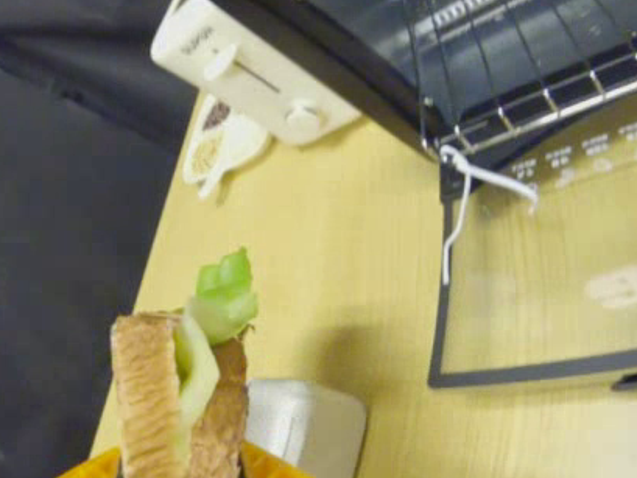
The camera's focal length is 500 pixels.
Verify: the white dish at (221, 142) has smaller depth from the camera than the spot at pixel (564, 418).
no

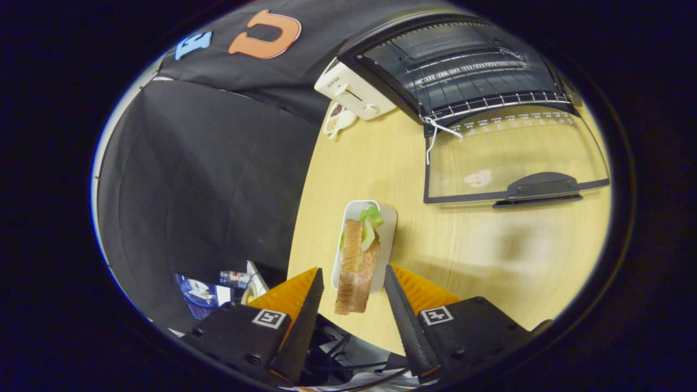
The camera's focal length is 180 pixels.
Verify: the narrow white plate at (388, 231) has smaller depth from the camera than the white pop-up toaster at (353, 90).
yes

